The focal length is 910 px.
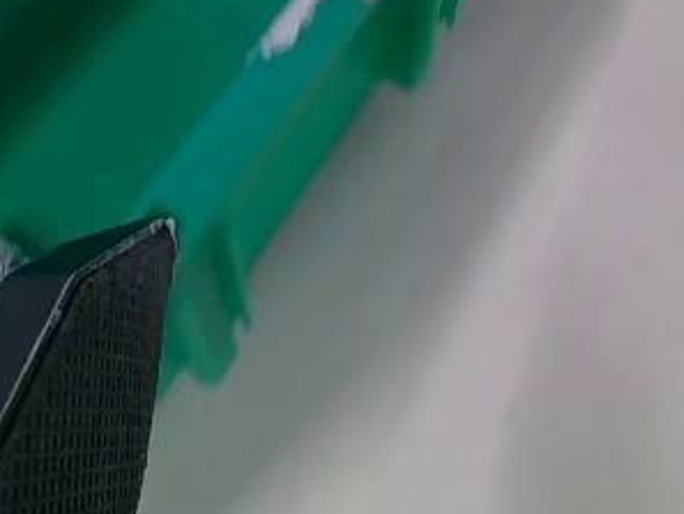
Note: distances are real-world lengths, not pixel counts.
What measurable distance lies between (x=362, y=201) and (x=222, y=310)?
0.053m

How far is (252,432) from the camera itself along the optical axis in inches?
8.08

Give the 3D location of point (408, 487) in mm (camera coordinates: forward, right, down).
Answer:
(203, 15, 50)

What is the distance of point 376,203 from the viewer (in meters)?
0.231

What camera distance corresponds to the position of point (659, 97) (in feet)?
0.822

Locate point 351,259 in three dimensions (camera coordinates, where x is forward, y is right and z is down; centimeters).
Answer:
(22.4, 0.2, 0.0)

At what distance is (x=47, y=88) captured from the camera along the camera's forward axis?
0.245 meters

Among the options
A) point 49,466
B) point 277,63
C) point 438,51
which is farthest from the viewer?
point 438,51

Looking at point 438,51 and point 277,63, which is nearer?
point 277,63

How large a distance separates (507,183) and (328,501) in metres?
0.092

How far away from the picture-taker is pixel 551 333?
0.220 metres

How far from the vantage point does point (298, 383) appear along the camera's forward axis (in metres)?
0.211

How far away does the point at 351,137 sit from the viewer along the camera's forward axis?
23.9 cm

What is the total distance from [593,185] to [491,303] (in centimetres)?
4.4

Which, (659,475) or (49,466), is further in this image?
(659,475)

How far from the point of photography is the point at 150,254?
0.093m

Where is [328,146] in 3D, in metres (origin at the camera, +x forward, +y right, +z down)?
(0.232, -0.004, -0.028)

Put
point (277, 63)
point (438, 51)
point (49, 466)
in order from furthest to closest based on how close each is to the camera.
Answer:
1. point (438, 51)
2. point (277, 63)
3. point (49, 466)

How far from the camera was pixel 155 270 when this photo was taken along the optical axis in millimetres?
93

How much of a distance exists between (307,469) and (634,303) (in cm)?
8.9

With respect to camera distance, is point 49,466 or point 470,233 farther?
point 470,233

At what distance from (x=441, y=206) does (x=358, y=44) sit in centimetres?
4.7
